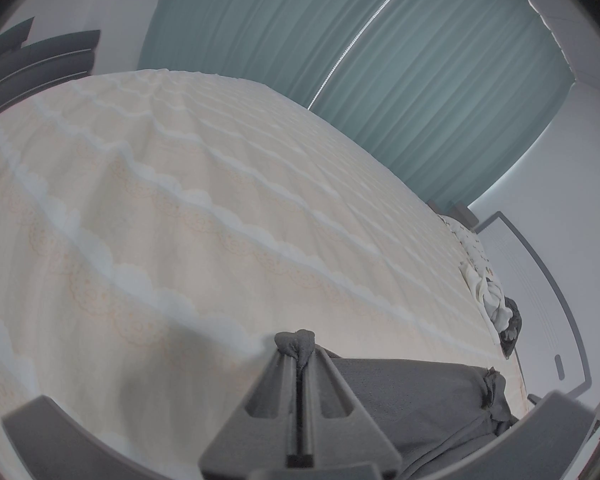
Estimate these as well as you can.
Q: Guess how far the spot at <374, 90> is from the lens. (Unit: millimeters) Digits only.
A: 1041
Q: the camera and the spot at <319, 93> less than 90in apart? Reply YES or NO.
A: YES.
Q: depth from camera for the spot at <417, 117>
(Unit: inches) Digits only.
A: 43.3
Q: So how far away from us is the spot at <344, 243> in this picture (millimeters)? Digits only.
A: 204
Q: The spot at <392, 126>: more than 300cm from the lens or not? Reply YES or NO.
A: NO.
